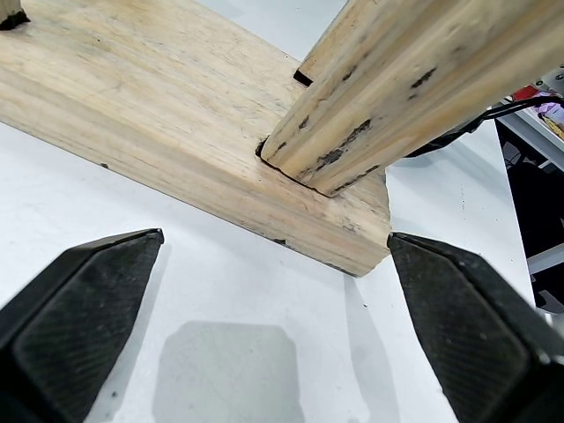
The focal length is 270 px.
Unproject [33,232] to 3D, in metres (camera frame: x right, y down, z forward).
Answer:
(-0.081, 0.002, 0.086)

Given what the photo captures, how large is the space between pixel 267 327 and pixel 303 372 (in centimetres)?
2.1

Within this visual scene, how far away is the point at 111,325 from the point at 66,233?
0.044 m

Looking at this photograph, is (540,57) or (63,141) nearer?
(540,57)

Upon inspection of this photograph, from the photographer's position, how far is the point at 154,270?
97 mm

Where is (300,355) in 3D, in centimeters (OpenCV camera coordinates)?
(0.7, 5.0, 10.2)

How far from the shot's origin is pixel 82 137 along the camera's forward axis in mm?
101

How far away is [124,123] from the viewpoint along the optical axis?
9.4 centimetres

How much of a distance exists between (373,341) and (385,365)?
1.0cm

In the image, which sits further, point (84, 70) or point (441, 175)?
point (441, 175)

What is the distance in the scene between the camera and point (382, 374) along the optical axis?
112mm

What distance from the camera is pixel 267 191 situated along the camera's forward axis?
0.343ft

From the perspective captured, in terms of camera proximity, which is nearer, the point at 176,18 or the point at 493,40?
the point at 493,40

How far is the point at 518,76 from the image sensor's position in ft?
0.219

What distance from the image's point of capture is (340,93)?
83 mm

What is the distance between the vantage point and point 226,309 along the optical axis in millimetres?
100

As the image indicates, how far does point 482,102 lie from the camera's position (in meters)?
0.074

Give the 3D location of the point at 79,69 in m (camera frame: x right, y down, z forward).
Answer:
(-0.075, -0.058, 0.099)

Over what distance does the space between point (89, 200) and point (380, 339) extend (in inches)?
5.24

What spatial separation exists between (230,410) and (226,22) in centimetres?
21.0

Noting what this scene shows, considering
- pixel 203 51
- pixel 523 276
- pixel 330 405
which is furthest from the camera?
pixel 523 276

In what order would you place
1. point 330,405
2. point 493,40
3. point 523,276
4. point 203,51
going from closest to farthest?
1. point 493,40
2. point 330,405
3. point 203,51
4. point 523,276

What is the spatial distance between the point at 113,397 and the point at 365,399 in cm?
8.6
